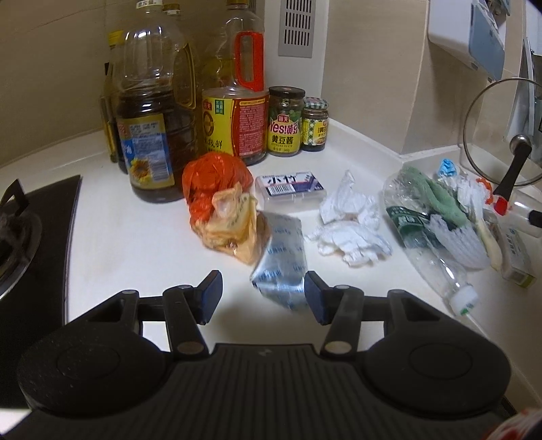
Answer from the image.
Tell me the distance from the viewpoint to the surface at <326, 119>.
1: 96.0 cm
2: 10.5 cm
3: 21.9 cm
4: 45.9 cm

4

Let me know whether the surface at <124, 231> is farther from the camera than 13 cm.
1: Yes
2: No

1

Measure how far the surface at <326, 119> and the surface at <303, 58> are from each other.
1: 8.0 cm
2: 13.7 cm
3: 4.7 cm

2

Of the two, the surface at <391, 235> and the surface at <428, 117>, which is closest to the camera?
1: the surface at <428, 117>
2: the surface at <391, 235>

2

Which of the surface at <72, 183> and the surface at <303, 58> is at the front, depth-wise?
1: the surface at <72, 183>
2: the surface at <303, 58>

1

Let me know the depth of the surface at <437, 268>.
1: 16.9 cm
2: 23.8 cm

2

